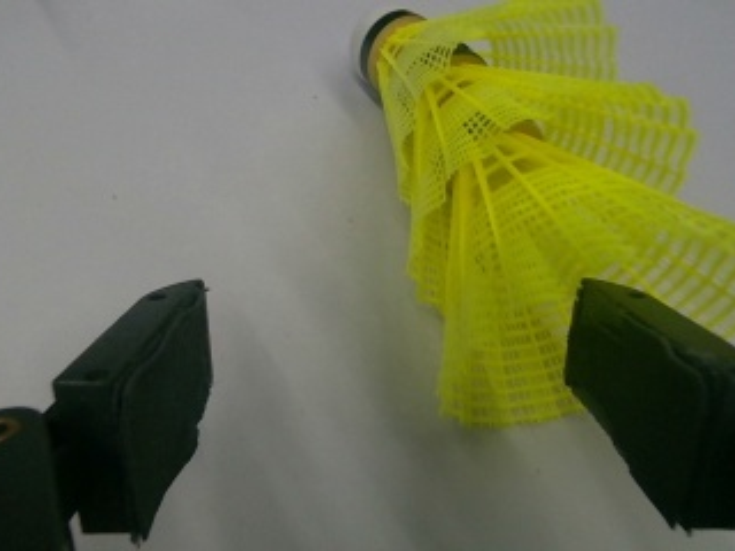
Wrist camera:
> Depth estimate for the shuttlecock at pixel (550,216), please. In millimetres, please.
Roughly 98 mm from the viewpoint.
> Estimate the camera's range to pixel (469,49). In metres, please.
Depth: 0.134 m.
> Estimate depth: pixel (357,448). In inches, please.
4.3 in, roughly.
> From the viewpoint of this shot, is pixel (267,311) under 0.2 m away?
yes
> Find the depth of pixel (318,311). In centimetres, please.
I'd say 12.6 cm.
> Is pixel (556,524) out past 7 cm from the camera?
yes
